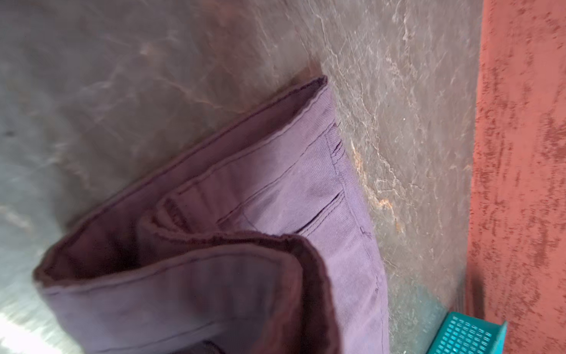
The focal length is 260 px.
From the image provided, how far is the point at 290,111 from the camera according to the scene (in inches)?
7.11

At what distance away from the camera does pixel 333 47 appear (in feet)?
0.65

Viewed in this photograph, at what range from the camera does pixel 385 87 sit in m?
0.25

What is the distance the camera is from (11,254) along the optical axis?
0.11 meters

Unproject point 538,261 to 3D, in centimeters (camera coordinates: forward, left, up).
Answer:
(49.6, -52.8, -16.3)

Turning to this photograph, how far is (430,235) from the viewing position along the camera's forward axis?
0.41 m

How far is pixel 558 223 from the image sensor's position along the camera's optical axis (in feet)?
1.42

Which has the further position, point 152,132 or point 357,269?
point 357,269

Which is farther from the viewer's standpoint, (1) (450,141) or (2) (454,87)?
(1) (450,141)

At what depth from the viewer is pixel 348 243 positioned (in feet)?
0.86

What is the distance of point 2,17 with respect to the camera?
0.10m

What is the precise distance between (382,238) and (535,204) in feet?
1.22

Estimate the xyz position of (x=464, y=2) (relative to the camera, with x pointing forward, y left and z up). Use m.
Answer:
(0.313, -0.227, 0.203)

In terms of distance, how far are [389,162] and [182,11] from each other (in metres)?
0.24

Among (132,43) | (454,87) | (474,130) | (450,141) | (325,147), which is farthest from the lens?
(474,130)

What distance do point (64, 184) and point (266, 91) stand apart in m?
0.11
